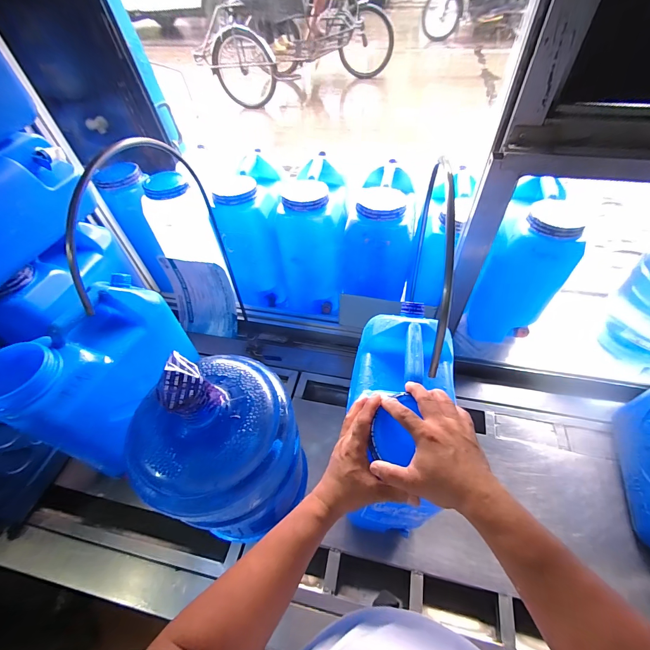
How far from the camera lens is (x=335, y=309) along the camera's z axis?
1095 mm

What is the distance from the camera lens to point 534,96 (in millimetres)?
466

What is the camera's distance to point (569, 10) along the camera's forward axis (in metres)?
0.399

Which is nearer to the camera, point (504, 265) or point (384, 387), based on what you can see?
point (384, 387)

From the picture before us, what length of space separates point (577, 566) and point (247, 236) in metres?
0.955

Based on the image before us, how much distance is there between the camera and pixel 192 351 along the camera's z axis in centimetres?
80.7

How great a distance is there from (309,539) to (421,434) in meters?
0.182

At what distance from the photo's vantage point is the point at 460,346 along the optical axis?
3.423 ft

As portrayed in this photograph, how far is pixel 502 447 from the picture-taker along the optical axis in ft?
2.707

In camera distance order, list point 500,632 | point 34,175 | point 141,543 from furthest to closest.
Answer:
1. point 141,543
2. point 34,175
3. point 500,632

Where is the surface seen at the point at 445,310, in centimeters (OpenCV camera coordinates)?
(11.6, -1.4, 30.8)

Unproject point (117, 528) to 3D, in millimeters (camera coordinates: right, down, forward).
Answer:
(-496, 489, 777)

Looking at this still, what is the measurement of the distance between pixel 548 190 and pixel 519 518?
87.7 cm

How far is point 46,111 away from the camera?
0.757 meters

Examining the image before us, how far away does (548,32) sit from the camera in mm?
417

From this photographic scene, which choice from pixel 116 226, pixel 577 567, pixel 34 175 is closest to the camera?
pixel 577 567

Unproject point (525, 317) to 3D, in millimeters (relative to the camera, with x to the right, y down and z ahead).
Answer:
(577, -21, 915)

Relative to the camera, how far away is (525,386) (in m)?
1.013

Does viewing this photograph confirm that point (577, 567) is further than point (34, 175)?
No

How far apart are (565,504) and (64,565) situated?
115.3cm

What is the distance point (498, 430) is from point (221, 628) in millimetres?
782

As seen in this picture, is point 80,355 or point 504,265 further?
point 504,265

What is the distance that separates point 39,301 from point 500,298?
1130 millimetres
